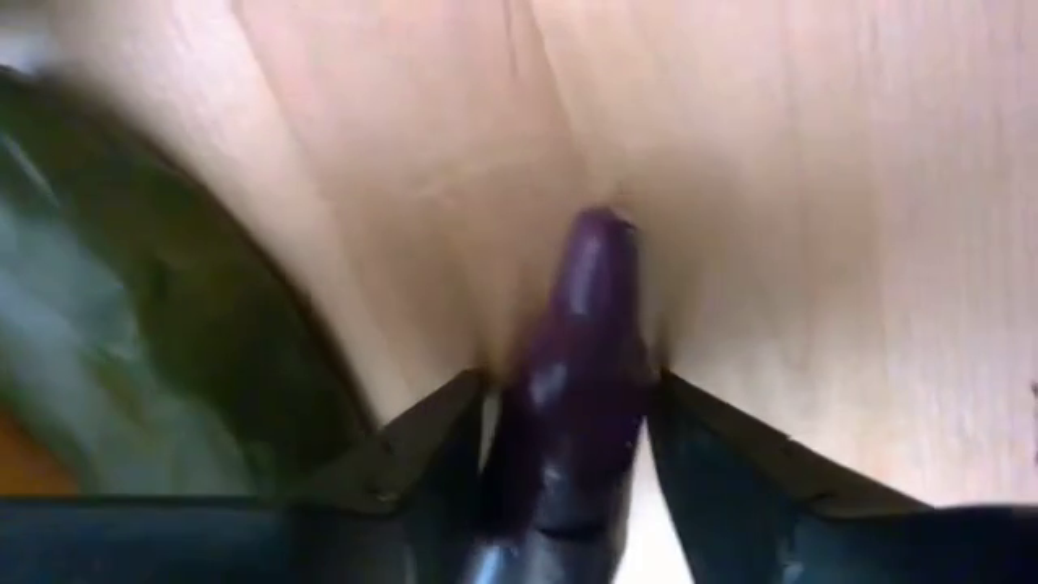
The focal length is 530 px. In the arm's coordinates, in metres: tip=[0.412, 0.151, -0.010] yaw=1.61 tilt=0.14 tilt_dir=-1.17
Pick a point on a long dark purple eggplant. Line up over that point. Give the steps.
Long dark purple eggplant: pixel (579, 373)
Where the gripper would land: (572, 388)
Offset right in the image ≈ 0.002 m
Offset up in the image ≈ 0.017 m
Image right, in the arm's axes = (cos(yaw), sin(yaw)) = (cos(1.61), sin(1.61)) = (-0.039, 0.999)
Image up, in the arm's axes = (-sin(yaw), cos(yaw)) = (-0.999, -0.039)
Move = offset right * image right + offset up * image up = 0.002 * (-0.039, 0.999) + 0.017 * (-0.999, -0.039) = (-0.017, 0.001) m
New position = tip + move = (0.412, 0.151) + (-0.017, 0.001) = (0.395, 0.152) m
Distance to move = sqrt((-0.017)^2 + 0.001^2) = 0.017 m
Lined up already (within 0.02 m)? 0.017 < 0.02, so yes
